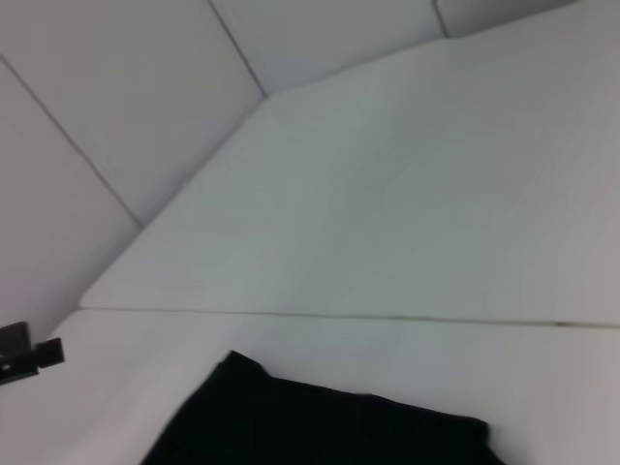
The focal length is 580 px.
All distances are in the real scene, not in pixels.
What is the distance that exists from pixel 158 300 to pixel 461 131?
427 mm

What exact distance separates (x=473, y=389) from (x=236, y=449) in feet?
0.622

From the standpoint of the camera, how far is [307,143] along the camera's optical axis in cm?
90.6

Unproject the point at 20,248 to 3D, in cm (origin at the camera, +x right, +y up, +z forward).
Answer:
(-42.6, -2.0, 85.6)

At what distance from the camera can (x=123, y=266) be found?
89.5 cm

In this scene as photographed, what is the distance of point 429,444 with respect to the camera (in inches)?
14.94

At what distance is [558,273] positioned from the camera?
44.8cm

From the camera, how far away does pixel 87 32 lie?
0.924m

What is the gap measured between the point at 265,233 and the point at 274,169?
181 mm

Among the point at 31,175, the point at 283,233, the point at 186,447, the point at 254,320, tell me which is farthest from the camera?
the point at 31,175

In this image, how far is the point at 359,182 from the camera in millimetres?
721

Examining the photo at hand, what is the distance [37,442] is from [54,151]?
0.443 meters

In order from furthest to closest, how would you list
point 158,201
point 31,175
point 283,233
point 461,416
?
1. point 158,201
2. point 31,175
3. point 283,233
4. point 461,416

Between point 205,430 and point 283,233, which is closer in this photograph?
point 205,430

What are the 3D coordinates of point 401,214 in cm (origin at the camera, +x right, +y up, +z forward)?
(9.0, 2.1, 61.9)

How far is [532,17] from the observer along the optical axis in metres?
0.844

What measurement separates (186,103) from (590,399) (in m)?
0.873

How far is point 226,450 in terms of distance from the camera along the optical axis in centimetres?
46.7

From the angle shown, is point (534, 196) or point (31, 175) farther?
point (31, 175)

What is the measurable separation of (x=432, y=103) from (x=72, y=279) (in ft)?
1.961

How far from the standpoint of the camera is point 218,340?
0.608 m

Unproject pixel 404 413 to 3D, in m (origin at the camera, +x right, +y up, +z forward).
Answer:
(0.061, -0.124, 0.409)

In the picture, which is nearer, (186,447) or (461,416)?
(461,416)
